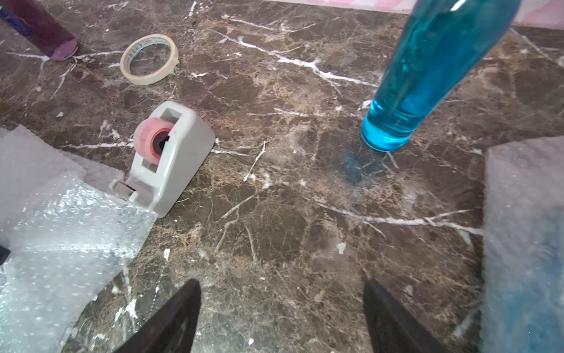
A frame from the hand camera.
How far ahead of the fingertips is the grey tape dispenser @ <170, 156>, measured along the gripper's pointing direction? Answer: 13.6 cm.
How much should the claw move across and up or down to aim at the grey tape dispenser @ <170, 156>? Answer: Left 11.9 cm; up 1.2 cm.
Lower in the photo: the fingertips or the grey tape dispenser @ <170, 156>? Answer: The fingertips.
